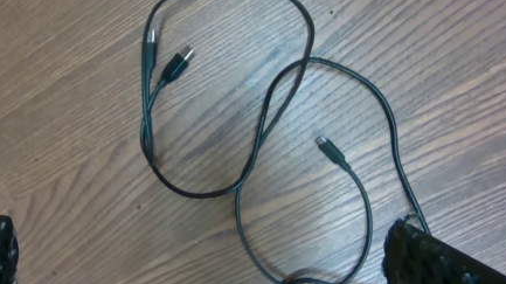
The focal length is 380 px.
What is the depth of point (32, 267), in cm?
39.2
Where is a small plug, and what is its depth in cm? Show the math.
Position in the image: (177, 64)
Edges: (165, 79), (191, 48)
Apparent size = sqrt((191 - 165)**2 + (79 - 48)**2) = 40 px
Actual size ~ 4.1 cm
Distance from the camera = focal length * actual size / apparent size = 380 * 4.1 / 40 = 38.9 cm
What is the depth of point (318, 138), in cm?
35.8
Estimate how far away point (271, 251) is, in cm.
35.8
